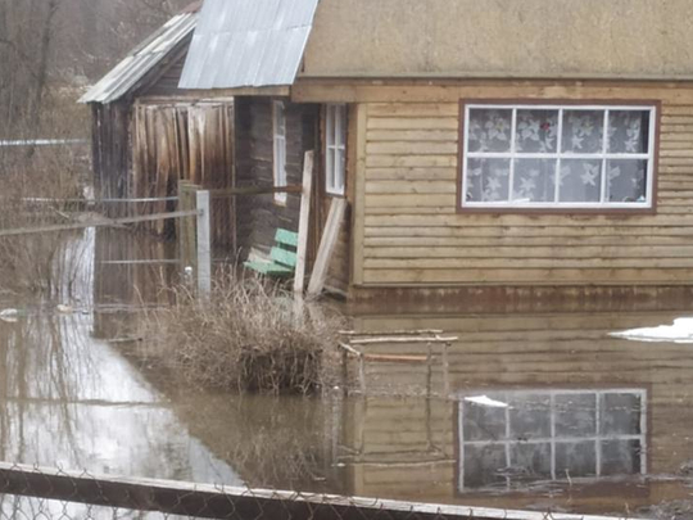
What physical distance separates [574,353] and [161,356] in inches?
162

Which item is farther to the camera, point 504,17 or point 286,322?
point 504,17

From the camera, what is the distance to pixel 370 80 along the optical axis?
643 inches

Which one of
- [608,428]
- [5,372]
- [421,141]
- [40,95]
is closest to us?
[608,428]

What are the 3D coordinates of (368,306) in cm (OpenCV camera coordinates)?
(27, 55, 1668)

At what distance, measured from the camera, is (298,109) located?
18.9 metres

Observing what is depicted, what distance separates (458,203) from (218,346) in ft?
19.1

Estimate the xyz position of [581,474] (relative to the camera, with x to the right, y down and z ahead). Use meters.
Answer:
(1.59, 1.45, 9.43)

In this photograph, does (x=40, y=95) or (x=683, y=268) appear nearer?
(x=683, y=268)

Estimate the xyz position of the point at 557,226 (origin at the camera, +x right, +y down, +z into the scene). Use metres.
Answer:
(2.57, -0.41, 17.02)

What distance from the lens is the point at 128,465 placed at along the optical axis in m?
9.46

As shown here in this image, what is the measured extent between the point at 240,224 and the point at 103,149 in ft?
25.6

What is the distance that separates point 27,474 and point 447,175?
12269mm

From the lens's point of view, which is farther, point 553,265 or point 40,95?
point 40,95

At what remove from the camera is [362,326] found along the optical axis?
15.4 m

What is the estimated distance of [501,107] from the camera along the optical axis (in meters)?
16.8

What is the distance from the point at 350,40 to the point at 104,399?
646cm

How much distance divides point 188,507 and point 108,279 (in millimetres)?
15470

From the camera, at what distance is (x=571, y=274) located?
17.1 m

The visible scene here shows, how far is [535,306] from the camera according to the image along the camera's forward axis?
669 inches

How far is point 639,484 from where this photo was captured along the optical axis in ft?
29.9

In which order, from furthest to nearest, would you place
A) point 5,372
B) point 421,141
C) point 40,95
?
point 40,95
point 421,141
point 5,372

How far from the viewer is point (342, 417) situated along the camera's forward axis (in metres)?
10.9
